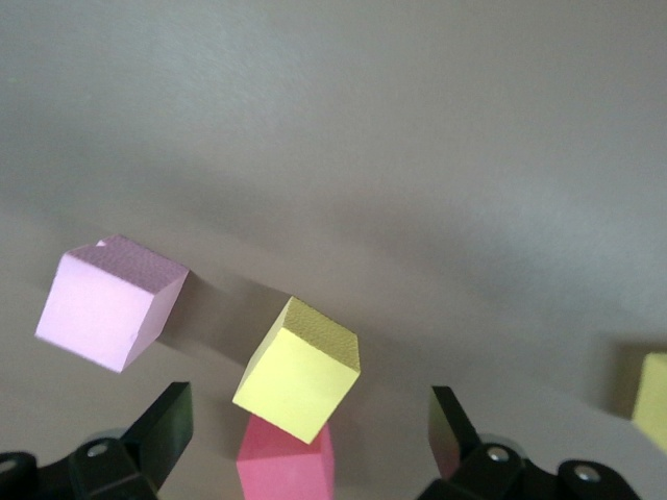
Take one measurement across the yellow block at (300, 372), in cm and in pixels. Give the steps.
Physical size ≈ 8.1 cm
Endpoints: (271, 421), (332, 321)
Apparent size = √((332 − 271)² + (421 − 321)²) = 117 px
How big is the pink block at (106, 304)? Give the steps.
Physical size ≈ 8.3 cm
Endpoints: (84, 356), (134, 243)
Apparent size = √((134 − 84)² + (356 − 243)²) = 124 px
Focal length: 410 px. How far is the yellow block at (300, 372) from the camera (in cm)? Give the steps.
Depth = focal length × physical size ÷ apparent size = 410 × 8.1 ÷ 117 = 28.4 cm
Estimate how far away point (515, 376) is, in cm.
32.1
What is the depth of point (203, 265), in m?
0.305
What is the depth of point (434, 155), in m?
0.281
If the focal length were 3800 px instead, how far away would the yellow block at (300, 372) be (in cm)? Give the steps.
Depth = focal length × physical size ÷ apparent size = 3800 × 8.1 ÷ 117 = 263.1 cm
